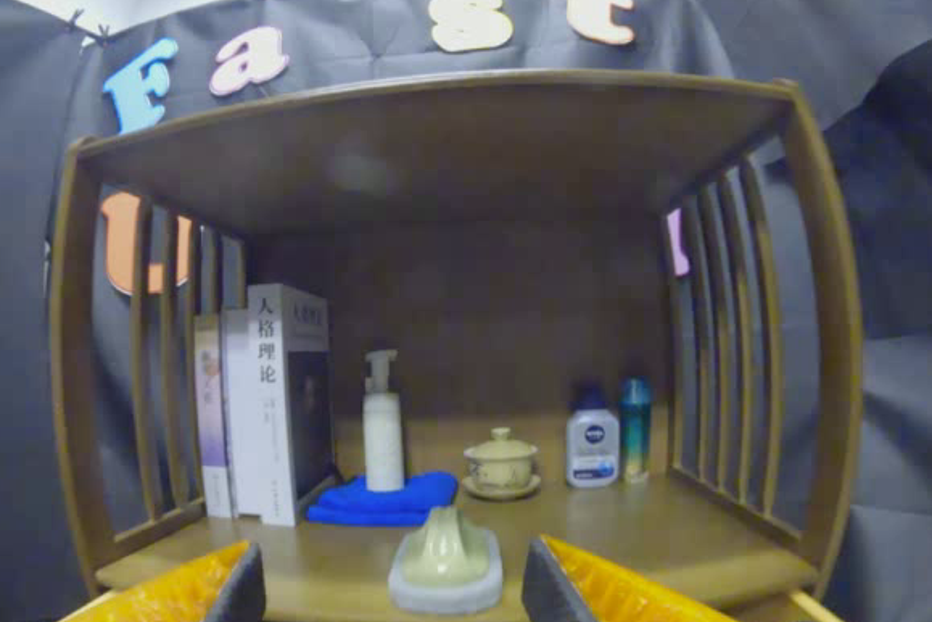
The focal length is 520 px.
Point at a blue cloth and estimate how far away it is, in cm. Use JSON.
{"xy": [354, 508], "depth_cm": 47.8}
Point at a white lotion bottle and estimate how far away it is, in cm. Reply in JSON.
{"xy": [382, 403], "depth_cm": 57.2}
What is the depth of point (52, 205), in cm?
101.8
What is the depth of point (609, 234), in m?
0.580
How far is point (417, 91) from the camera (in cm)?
30.1
